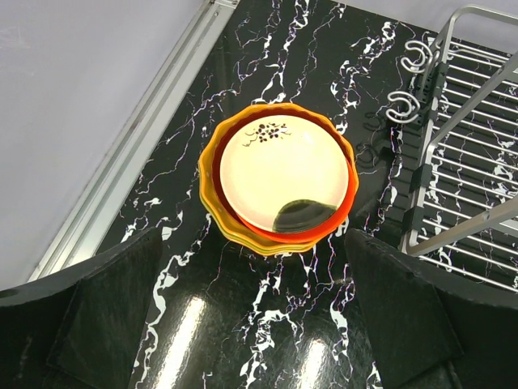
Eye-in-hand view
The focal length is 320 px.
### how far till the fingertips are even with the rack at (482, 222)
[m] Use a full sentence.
Only counting the approach direction, the rack is forward of the fingertip plane by 0.051 meters.

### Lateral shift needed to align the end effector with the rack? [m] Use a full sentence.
For the fingers to line up with the rack, the hand should shift 0.162 meters to the right.

